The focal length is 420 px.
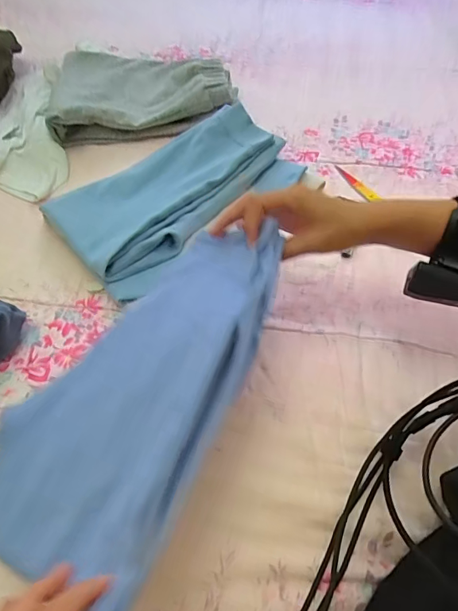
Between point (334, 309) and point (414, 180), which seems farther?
point (414, 180)

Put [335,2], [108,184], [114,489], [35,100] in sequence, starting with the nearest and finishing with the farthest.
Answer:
[114,489] < [108,184] < [35,100] < [335,2]

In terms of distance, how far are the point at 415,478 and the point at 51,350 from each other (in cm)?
39.2

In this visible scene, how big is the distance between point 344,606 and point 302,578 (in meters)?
0.043

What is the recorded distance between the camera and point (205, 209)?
53.6 centimetres

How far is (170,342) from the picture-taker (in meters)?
0.324

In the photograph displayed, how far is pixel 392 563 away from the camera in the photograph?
38.7cm

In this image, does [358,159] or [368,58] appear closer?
[358,159]

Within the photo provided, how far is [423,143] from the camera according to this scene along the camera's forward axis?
65.1 centimetres

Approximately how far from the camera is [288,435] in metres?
0.408

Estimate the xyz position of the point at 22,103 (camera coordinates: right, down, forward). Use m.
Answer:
(-0.347, -0.339, 0.703)

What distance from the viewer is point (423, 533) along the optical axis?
38.8cm

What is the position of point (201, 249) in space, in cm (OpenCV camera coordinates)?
(-2.7, -5.5, 41.3)

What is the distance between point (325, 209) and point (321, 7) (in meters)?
0.840

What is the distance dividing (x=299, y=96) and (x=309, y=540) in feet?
2.445

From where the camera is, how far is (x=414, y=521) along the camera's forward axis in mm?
393

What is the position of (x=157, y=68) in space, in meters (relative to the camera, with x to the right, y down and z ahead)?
(-0.125, -0.414, 0.733)

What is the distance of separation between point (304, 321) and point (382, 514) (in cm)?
20.4

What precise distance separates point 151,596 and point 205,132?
537mm

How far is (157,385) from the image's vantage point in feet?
1.005

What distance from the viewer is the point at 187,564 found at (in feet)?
1.159

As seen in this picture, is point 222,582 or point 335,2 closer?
point 222,582

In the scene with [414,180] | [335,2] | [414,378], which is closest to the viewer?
[414,378]
